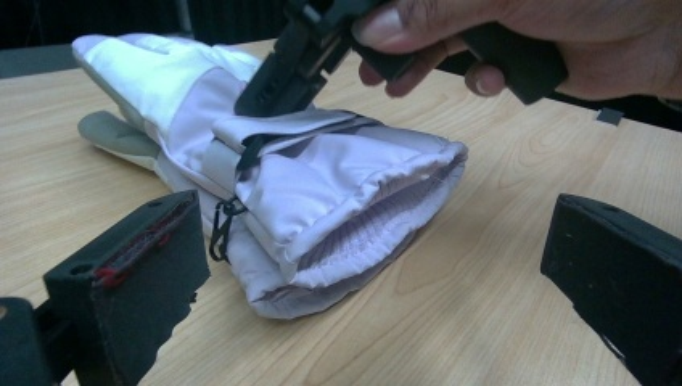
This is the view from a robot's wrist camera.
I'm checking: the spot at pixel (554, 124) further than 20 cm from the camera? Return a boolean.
true
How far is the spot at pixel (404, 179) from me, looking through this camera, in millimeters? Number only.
155
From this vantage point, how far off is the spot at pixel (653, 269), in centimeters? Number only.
6.4
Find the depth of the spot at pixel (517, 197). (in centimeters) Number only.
23.9
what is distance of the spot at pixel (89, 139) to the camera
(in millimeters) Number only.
242
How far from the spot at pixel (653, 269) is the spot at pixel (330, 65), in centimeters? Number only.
14.1
